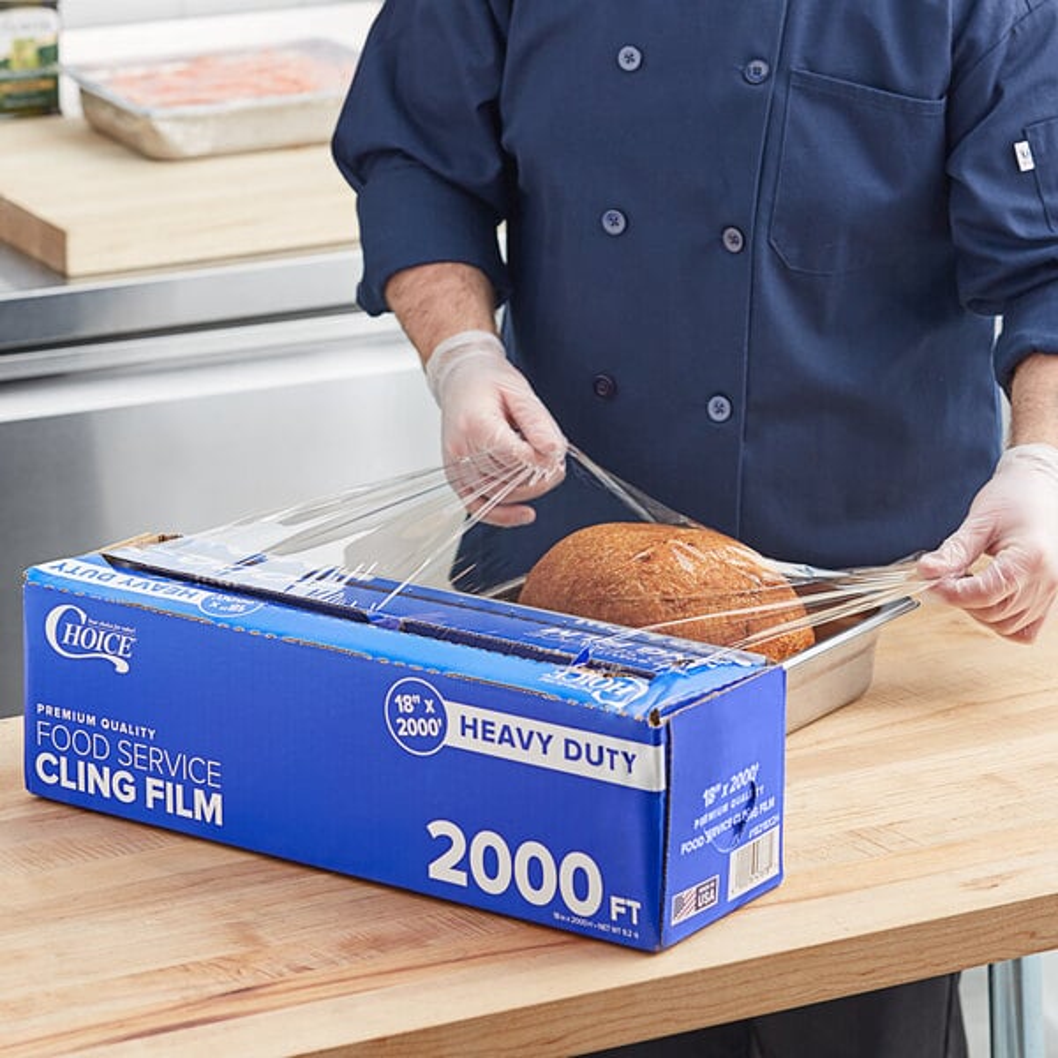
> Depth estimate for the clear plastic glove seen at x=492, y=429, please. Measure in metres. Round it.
2.40 m
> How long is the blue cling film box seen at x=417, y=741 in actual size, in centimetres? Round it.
46 cm
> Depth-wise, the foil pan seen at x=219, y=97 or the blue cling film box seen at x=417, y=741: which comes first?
the blue cling film box
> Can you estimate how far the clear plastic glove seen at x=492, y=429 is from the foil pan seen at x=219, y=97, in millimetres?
1203 mm
